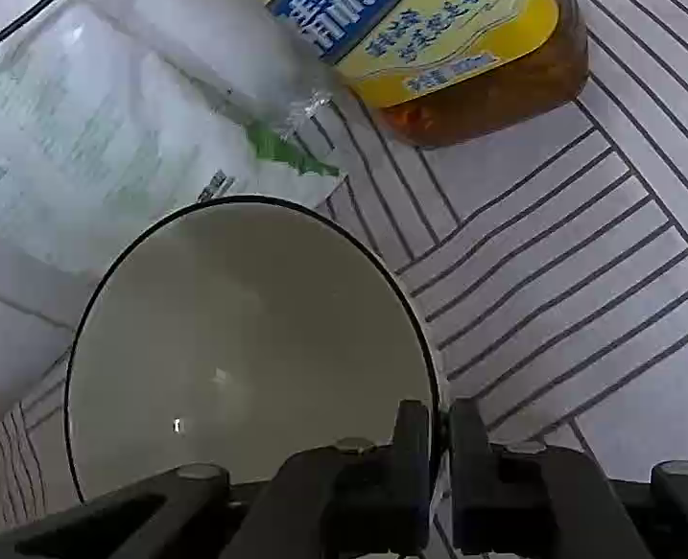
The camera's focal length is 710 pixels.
How far does the camera sit from the surface at 465,140 in m? Round it. 0.24
How far into the scene is the surface at 436,84, counting from the camera in m? Round it. 0.21
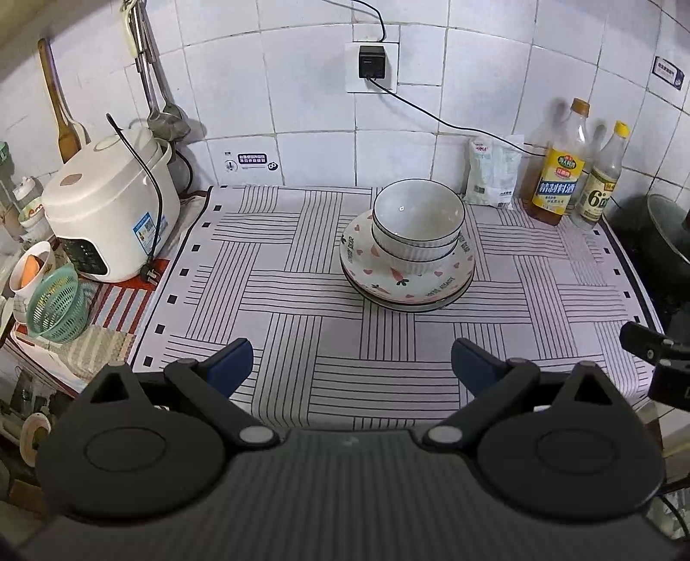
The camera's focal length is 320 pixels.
How far does the camera sit from the surface at 290,357 in m? Round it. 0.40
How far into the scene is the surface at 541,254, counting from the camera in m? Round it. 0.51
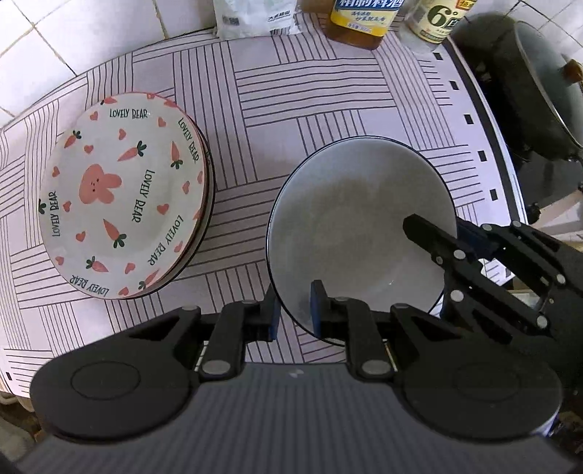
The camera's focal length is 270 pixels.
How far does the camera sit from the surface at 180,140 in m? Round it. 0.23
How far into the scene is the surface at 173,337, counting from the camera in m? Round it. 0.07
